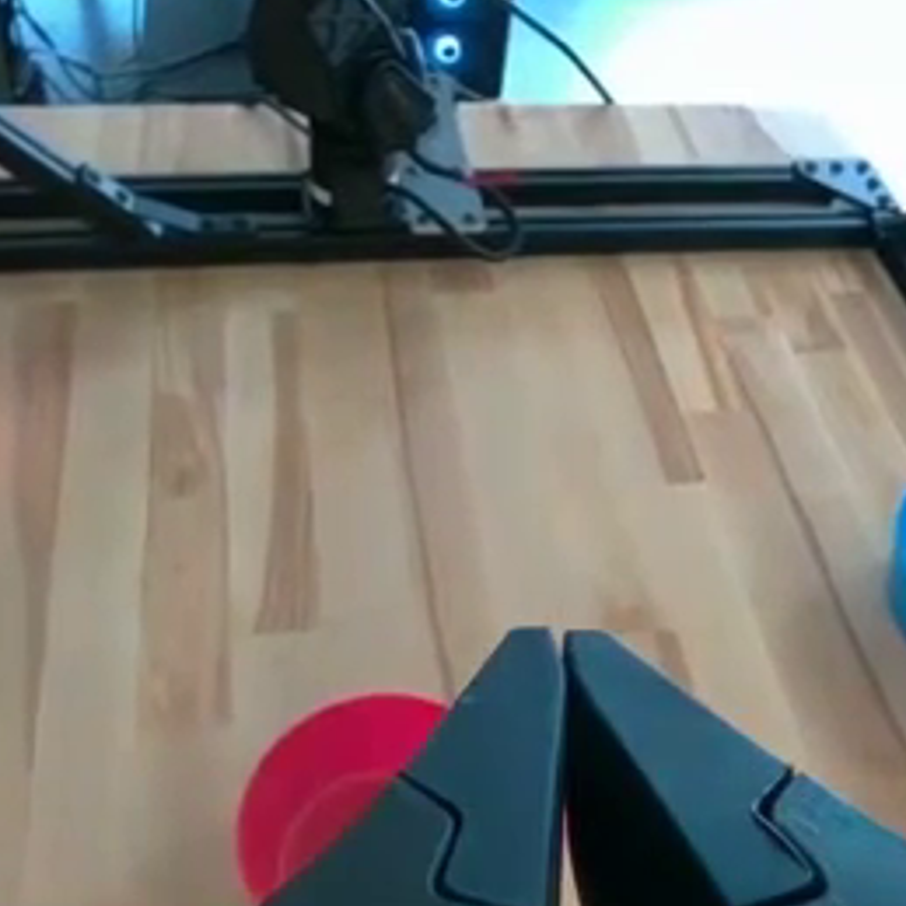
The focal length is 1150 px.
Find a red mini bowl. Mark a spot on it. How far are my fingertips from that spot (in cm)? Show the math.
Where the fingertips would meet: pixel (589, 693), depth: about 10.9 cm
Red mini bowl: pixel (337, 753), depth: about 49.2 cm
Forward = object depth - fingertip depth = 49.2 - 10.9 = 38.3 cm
Right of the fingertips: about -7.1 cm
Down from the fingertips: about 9.1 cm
Straight-line distance = sqrt(forward^2 + right^2 + down^2) = sqrt(38.3^2 + (-7.1)^2 + 9.1^2) = 40.0 cm
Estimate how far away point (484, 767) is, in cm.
7.7
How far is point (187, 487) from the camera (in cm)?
61.0
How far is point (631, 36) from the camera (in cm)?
285.3
